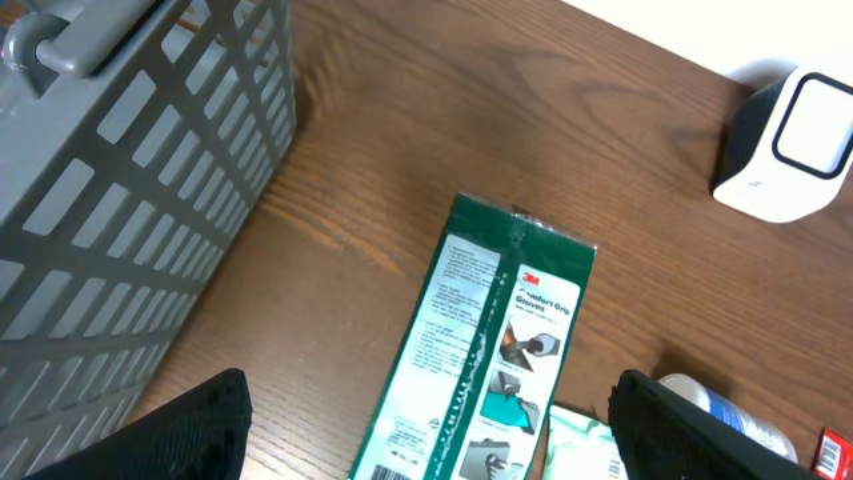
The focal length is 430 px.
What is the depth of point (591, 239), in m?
0.416
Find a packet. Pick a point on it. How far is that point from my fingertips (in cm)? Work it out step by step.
Where the fingertips would meet: at (425, 393), depth ≈ 9.5 cm
Packet: at (455, 428), depth ≈ 34.3 cm
Forward = object depth - fingertip depth = 34.3 - 9.5 = 24.8 cm
Right of the fingertips ≈ 2.1 cm
Down from the fingertips ≈ 11.6 cm
Distance = √(forward² + right² + down²) = √(24.8² + 2.1² + 11.6²) = 27.5 cm
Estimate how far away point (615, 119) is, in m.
0.450
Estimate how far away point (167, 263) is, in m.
0.231
